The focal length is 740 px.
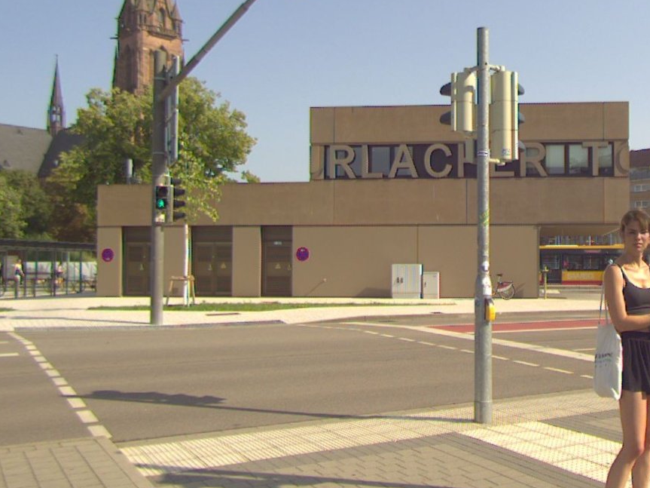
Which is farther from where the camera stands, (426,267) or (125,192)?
(125,192)

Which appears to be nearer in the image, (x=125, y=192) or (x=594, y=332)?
(x=594, y=332)

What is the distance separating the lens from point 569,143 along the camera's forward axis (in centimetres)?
2846

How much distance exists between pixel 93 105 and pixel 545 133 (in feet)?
209

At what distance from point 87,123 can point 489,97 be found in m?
82.9

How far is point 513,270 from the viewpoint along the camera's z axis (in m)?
28.6

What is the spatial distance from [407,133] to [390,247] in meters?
4.46

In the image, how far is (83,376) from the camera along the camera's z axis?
9.05 m

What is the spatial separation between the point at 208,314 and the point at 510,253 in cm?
1401

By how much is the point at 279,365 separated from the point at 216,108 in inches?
2756

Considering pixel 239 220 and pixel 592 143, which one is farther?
pixel 239 220

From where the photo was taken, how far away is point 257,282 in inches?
1237

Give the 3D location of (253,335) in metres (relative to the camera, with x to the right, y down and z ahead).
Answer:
(-1.18, 1.52, 13.24)

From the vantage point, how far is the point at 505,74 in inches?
264

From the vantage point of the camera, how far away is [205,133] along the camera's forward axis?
7958 centimetres

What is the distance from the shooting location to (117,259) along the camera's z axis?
33.1 meters

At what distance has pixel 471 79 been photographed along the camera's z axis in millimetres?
6732

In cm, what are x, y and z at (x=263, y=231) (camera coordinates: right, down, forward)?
(-240, -51, 3162)

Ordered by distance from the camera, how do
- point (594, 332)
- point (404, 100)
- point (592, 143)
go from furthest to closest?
point (404, 100) > point (592, 143) > point (594, 332)

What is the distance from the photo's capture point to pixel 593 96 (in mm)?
28048

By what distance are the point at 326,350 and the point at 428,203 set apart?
1893 centimetres

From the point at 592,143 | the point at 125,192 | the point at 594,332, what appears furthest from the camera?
the point at 125,192

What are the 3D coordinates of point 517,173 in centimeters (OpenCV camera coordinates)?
(764, -272, 2873)
